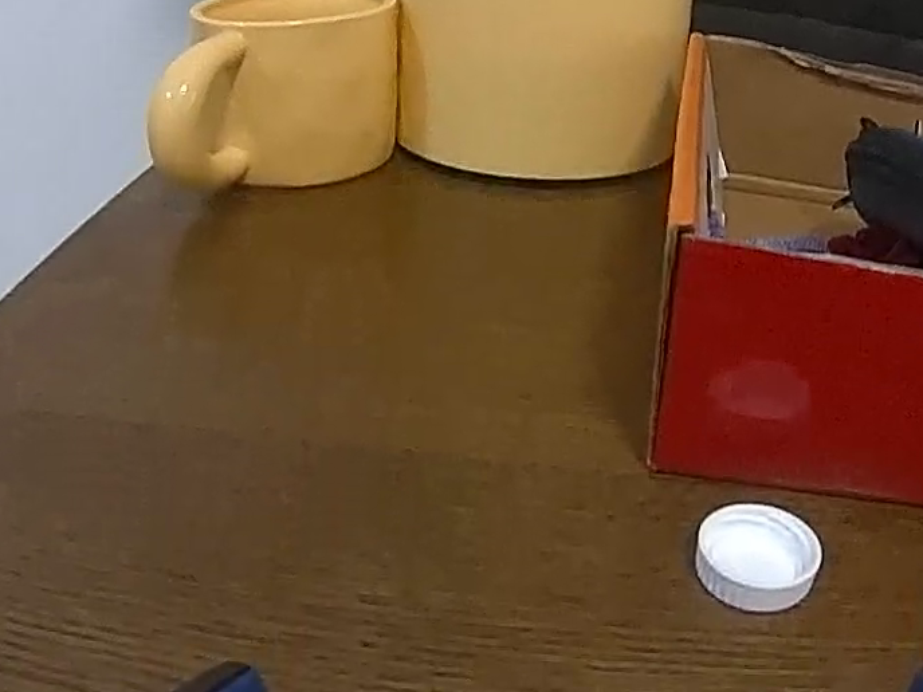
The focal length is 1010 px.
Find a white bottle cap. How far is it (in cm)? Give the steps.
Location: (762, 559)
Edges: (696, 557), (821, 557)
Span in pixels = 821 - 696 = 125 px
Real span ≈ 3.1 cm
Depth = focal length * real span / span in pixels = 1010 * 3.1 / 125 = 25.0 cm
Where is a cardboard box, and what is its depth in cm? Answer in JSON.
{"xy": [806, 372], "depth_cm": 24.6}
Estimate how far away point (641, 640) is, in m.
0.223
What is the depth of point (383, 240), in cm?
38.6
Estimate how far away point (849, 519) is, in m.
0.263
